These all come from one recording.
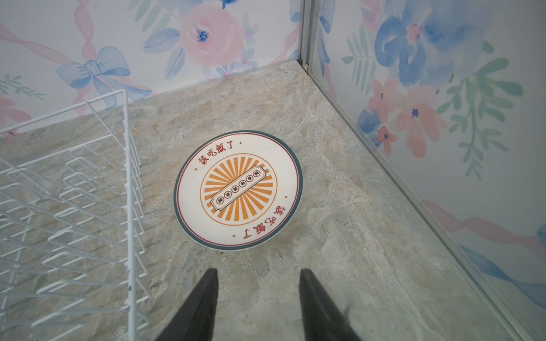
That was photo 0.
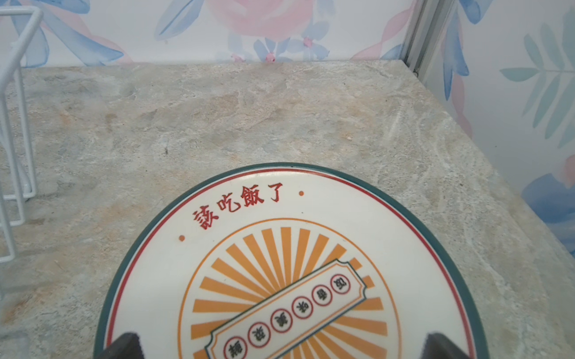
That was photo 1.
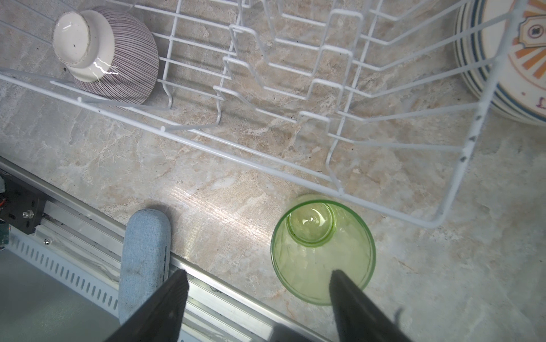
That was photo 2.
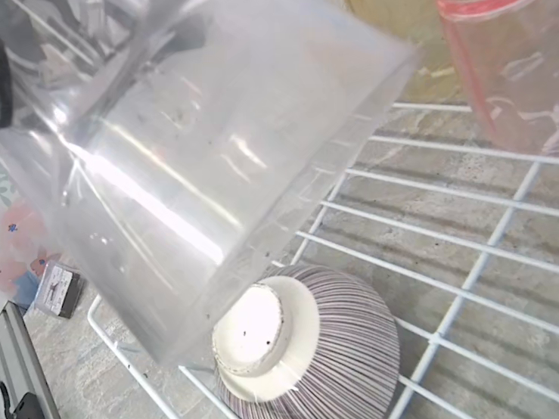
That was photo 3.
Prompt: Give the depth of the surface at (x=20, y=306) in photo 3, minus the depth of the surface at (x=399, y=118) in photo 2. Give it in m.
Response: 0.465 m

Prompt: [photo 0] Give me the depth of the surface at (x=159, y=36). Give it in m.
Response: 0.421 m

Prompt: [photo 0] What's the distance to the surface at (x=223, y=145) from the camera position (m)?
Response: 0.314 m

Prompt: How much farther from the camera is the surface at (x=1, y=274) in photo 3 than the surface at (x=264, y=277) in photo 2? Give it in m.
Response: 0.411 m

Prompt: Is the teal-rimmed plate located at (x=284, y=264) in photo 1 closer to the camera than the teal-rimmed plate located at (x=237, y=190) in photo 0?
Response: yes

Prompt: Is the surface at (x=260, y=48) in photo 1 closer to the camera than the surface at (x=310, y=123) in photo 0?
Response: no

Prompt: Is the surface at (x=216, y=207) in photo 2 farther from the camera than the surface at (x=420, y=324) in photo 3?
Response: no

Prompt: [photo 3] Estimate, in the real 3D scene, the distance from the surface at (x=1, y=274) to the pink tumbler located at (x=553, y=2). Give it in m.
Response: 0.683 m

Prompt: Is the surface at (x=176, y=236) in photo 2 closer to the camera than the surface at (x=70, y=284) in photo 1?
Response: no

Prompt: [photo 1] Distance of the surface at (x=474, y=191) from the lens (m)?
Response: 0.264 m

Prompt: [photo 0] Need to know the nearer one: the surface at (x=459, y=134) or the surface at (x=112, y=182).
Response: the surface at (x=459, y=134)

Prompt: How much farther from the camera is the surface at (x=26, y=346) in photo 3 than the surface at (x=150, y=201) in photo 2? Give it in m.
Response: 0.307 m

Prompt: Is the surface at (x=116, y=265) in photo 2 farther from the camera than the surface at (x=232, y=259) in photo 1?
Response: yes

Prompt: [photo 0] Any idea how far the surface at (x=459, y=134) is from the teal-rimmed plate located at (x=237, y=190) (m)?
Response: 0.286 m

